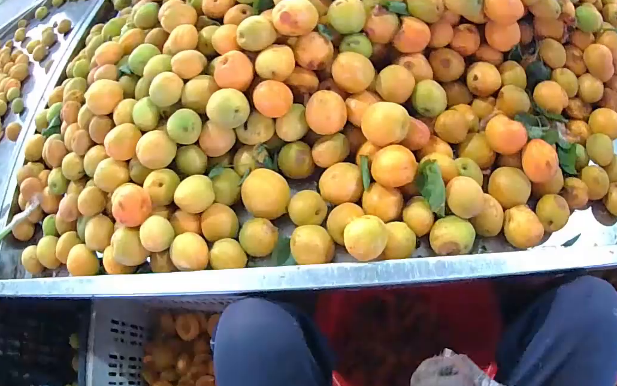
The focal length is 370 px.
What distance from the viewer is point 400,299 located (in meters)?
0.722

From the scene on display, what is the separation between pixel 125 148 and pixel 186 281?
19.2 cm

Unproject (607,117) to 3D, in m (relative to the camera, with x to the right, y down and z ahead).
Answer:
(0.419, -0.131, 0.397)

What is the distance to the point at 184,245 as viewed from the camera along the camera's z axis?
399 mm

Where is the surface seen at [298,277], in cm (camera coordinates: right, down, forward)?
(-1.0, 8.7, 37.4)

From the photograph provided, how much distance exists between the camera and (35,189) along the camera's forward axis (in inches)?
19.38

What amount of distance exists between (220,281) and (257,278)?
1.78 inches

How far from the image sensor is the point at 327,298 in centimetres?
58.9

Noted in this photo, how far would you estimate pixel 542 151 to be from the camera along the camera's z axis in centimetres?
37.6

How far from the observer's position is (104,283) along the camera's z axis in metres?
0.420

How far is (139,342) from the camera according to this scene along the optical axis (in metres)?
0.717

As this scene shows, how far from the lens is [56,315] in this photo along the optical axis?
0.807 meters

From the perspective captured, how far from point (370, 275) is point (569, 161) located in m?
0.316

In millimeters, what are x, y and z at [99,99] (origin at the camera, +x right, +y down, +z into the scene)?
(-289, -139, 443)

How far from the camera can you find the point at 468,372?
273 millimetres
